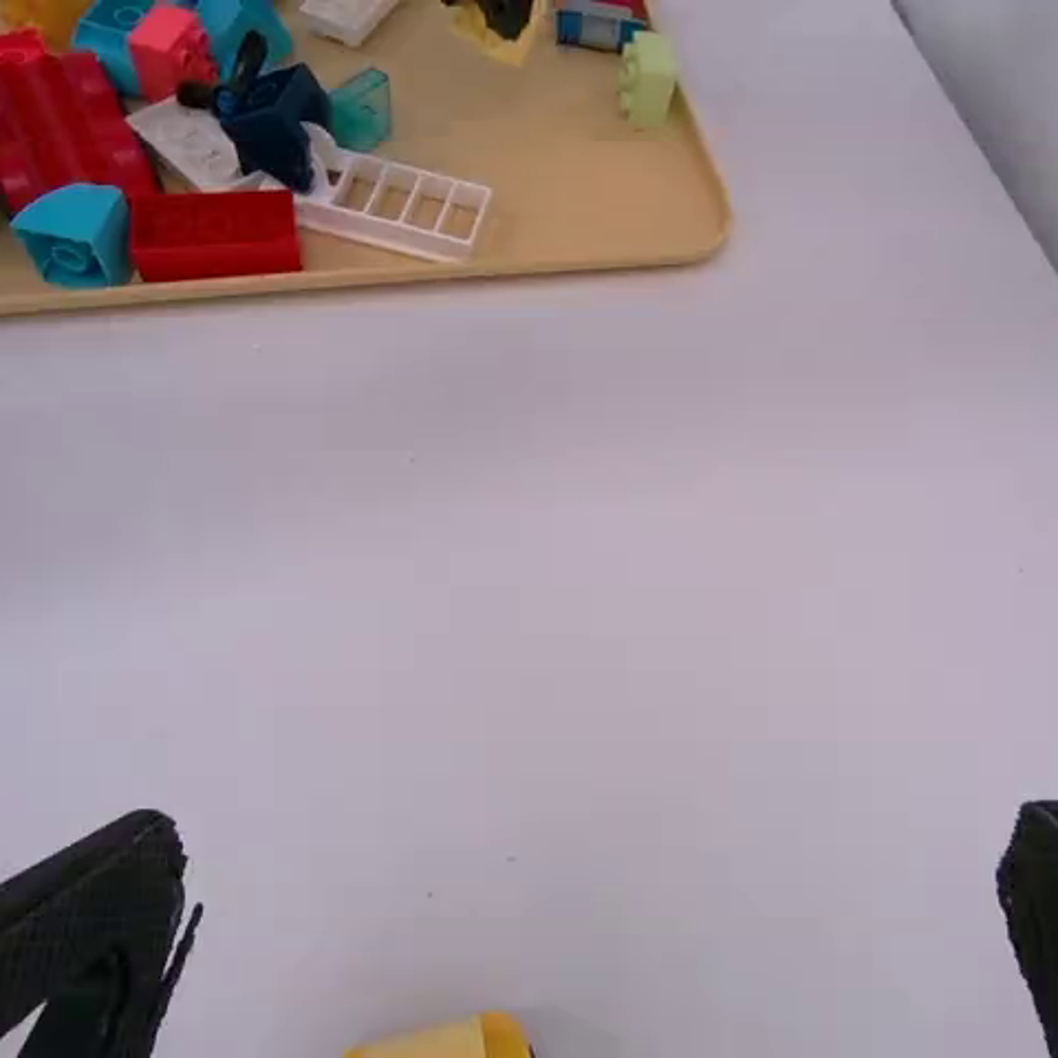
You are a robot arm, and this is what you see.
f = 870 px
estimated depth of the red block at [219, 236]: 14 inches
